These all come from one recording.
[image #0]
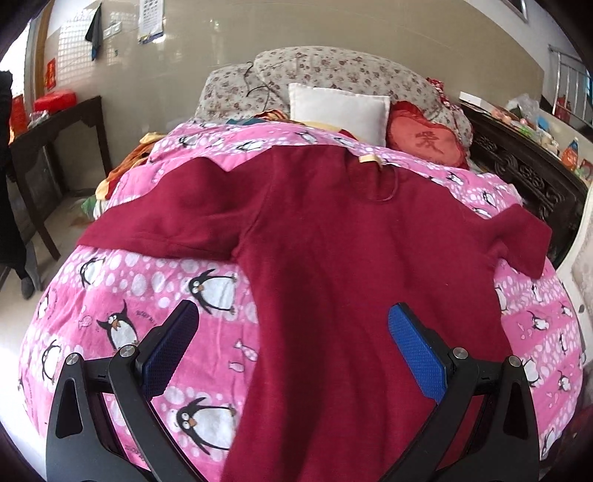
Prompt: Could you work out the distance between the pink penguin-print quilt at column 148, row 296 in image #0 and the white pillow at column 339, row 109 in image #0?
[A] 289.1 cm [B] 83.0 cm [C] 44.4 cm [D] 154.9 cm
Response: [B] 83.0 cm

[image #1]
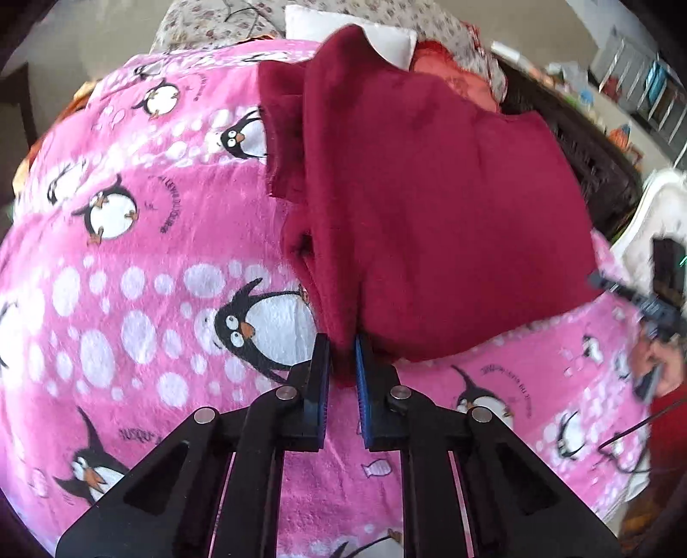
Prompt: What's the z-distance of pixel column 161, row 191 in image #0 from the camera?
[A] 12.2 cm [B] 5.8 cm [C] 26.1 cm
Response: [C] 26.1 cm

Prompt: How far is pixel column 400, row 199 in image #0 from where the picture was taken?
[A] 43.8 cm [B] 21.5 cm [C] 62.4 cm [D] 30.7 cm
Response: [D] 30.7 cm

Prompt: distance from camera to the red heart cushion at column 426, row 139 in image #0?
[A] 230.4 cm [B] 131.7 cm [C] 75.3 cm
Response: [C] 75.3 cm

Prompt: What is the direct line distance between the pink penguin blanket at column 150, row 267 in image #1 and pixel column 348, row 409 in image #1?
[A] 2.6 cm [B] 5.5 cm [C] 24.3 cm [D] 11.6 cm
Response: [D] 11.6 cm

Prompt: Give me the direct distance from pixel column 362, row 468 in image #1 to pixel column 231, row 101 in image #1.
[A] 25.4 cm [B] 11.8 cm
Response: [A] 25.4 cm

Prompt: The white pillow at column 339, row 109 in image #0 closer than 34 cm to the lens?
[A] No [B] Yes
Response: [A] No

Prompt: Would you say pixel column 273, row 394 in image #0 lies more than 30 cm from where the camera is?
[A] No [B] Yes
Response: [A] No

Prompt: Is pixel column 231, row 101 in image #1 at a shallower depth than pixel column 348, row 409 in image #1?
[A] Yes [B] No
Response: [B] No

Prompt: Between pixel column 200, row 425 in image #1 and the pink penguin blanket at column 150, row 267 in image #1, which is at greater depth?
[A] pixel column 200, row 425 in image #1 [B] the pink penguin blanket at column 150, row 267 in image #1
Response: [B] the pink penguin blanket at column 150, row 267 in image #1

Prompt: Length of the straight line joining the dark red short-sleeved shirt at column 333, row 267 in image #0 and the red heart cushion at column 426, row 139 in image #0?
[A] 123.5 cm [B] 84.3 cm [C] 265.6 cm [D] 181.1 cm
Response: [B] 84.3 cm

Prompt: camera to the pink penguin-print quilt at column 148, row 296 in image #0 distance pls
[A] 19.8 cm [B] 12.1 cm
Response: [A] 19.8 cm

